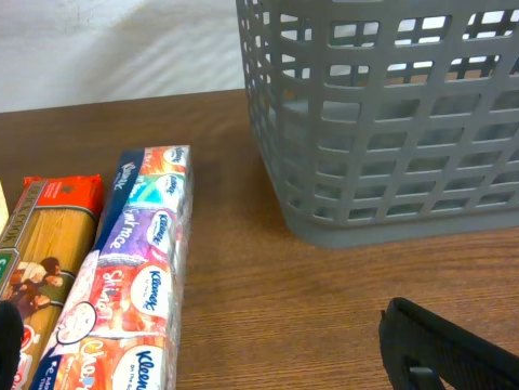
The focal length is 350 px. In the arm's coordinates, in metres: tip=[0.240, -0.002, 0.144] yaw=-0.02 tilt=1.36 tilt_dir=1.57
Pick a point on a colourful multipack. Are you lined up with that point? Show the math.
Colourful multipack: at (110, 350)
Going straight down, the gripper lands: below the image
Offset right in the image ≈ -0.061 m
Offset up in the image ≈ 0.044 m
Image right, in the arm's axes = (cos(yaw), sin(yaw)) = (cos(-0.02), sin(-0.02)) = (1.000, -0.020)
Image up, in the arm's axes = (-sin(yaw), cos(yaw)) = (0.020, 1.000)
Move = offset right * image right + offset up * image up = -0.061 * (1.000, -0.020) + 0.044 * (0.020, 1.000) = (-0.060, 0.045) m
New position = tip + move = (0.240, -0.002) + (-0.060, 0.045) = (0.180, 0.043) m
Length of the move = sqrt((-0.060)^2 + 0.045^2) = 0.075 m
Lined up (within 0.02 m)? 0.075 >= 0.02, so no
